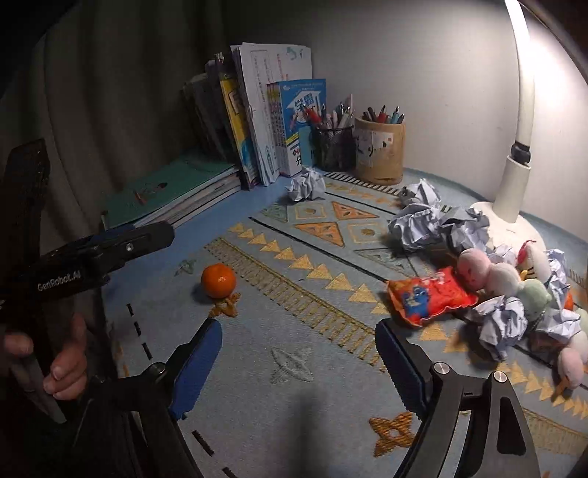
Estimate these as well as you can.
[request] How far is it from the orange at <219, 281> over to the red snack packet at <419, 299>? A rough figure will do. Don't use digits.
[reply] nineteen centimetres
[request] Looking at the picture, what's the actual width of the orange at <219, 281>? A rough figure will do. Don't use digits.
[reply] four centimetres
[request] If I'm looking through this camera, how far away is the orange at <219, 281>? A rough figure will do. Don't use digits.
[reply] twenty-two centimetres
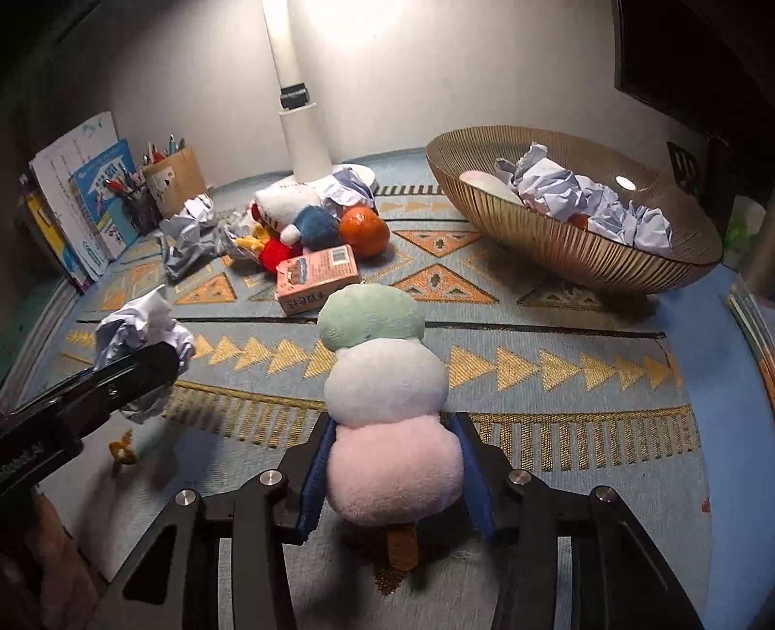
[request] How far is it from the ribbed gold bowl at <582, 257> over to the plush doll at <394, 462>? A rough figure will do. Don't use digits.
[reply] thirteen centimetres
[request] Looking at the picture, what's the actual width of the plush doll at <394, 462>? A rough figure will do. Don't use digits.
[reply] five centimetres
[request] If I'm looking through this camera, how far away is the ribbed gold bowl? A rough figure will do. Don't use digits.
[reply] thirteen centimetres
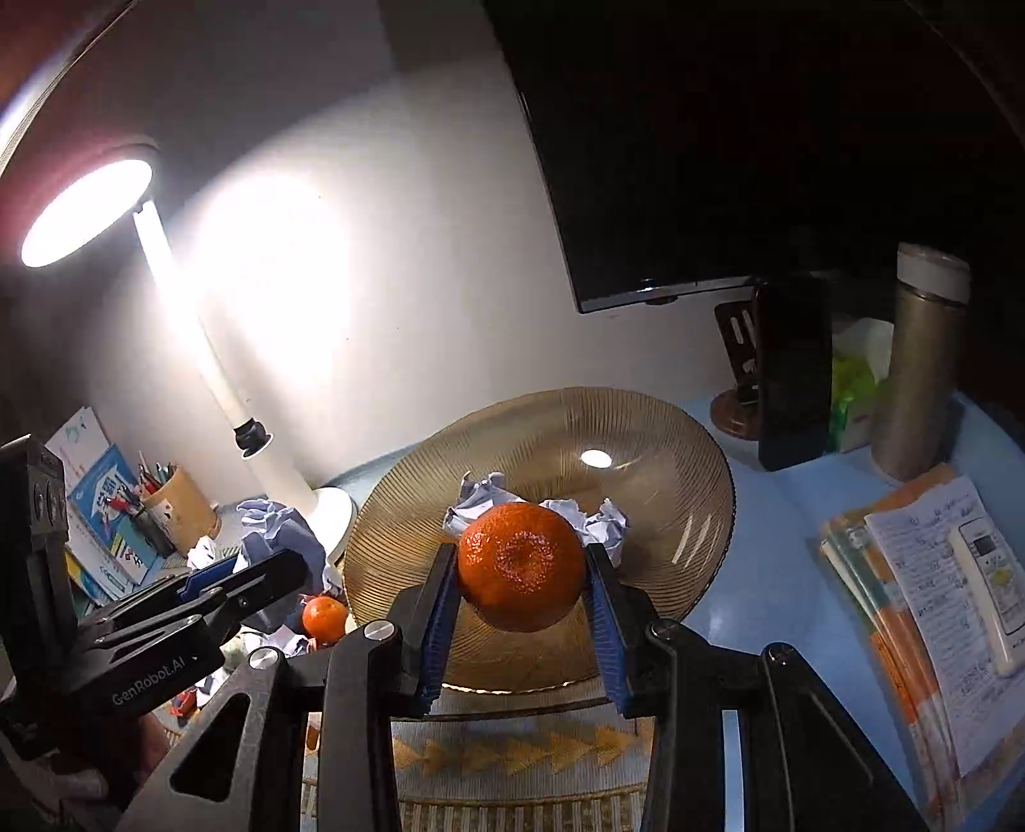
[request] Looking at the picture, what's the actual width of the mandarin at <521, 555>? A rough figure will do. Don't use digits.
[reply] four centimetres
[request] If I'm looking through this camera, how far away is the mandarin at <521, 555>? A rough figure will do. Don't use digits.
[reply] eleven centimetres
